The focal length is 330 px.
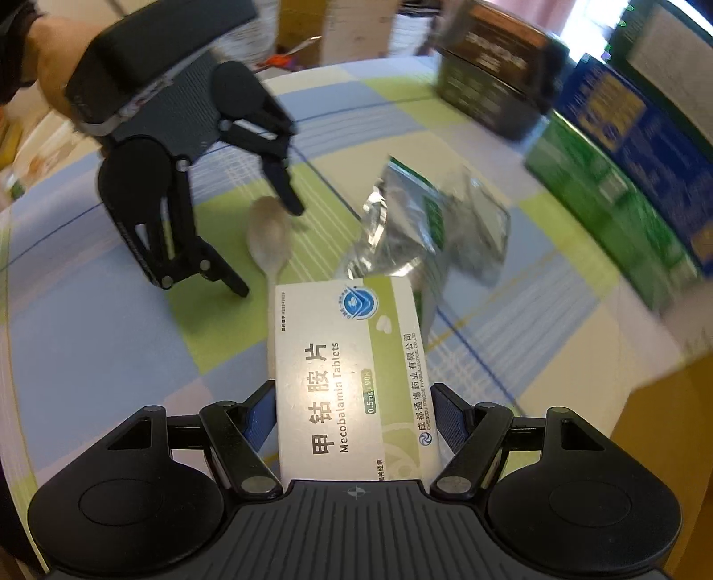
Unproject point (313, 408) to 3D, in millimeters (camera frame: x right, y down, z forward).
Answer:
(-15, 37, 120)

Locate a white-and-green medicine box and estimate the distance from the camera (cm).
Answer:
(348,357), 13.2 cm

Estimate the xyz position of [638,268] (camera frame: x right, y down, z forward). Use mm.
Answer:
(320, -45, 273)

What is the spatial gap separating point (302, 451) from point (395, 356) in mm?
52

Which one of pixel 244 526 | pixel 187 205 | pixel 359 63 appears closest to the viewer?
pixel 244 526

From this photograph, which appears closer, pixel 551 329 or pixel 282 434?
pixel 282 434

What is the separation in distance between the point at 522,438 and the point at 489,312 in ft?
0.59

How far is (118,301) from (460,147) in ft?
1.23

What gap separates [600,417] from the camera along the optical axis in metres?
0.21

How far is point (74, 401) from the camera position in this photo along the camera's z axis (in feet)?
0.52

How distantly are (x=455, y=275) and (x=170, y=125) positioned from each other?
0.731 feet

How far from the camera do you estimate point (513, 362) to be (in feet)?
0.74

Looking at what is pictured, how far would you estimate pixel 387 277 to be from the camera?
146 mm

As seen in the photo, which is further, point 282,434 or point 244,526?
point 282,434

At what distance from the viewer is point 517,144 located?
1.240ft

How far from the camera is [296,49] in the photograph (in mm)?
823

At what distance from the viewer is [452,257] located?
9.66 inches

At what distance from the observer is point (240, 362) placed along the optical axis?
19.5 centimetres

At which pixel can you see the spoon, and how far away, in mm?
(267, 236), 235 mm
